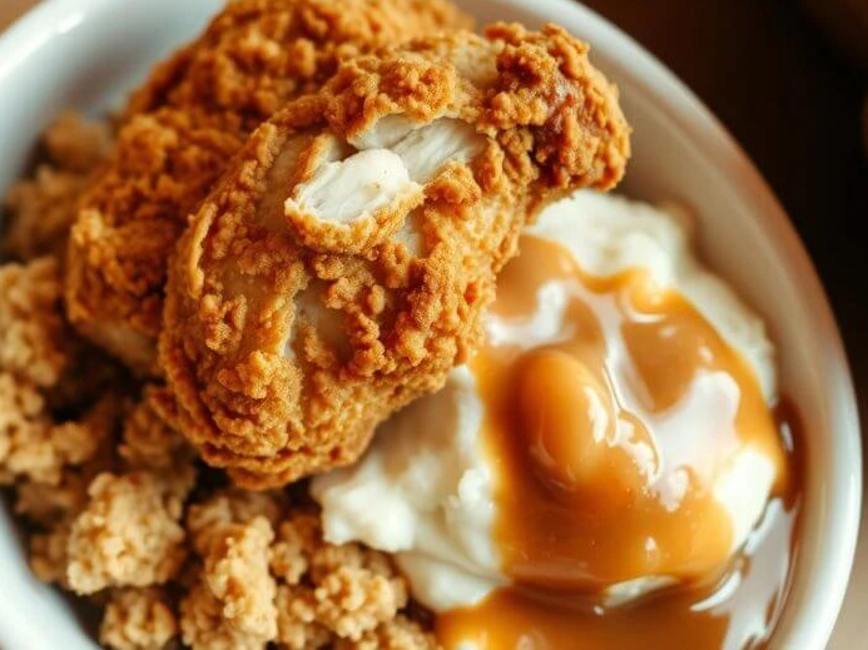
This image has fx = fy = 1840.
Operator: What width must the gripper clear to close on the fried chicken piece near x=371, y=241? Roughly is fine.
Robot: About 0.06 m.
Operator: Longest side of the fried chicken piece near x=371, y=241 — how long? Roughly is fine.
Robot: Around 0.11 m, longest side.
Operator: Say the depth of the fried chicken piece near x=371, y=241. Roughly is fine.
Robot: I'd estimate 0.34 m.
